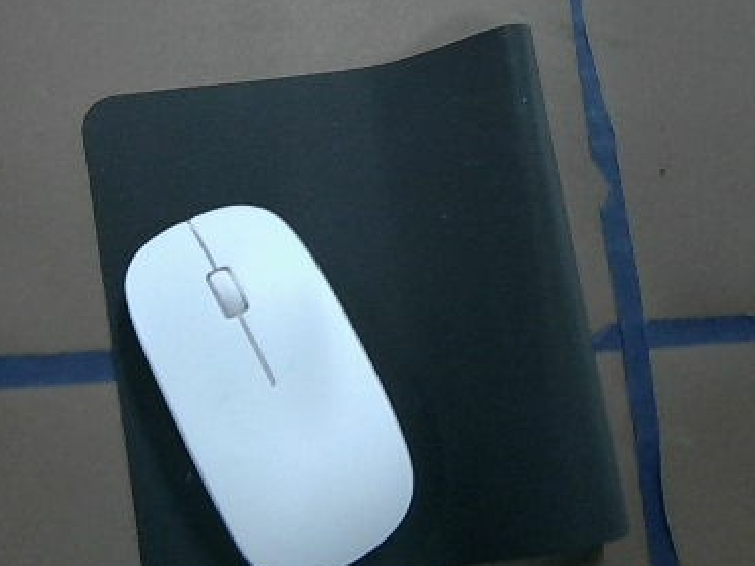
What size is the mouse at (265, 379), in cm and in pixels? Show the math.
Actual span ≈ 11.1 cm
Edges: (186, 221), (355, 559)
Span in pixels = √((355 - 186)² + (559 - 221)²) = 378 px
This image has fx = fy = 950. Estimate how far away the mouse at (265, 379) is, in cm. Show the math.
Depth = focal length × actual span / span in pixels = 950 × 11.1 / 378 = 27.9 cm
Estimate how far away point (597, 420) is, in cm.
29.4
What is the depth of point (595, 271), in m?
0.32
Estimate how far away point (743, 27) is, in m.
0.36
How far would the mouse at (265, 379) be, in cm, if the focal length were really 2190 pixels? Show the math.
Depth = focal length × actual span / span in pixels = 2190 × 11.1 / 378 = 64.3 cm
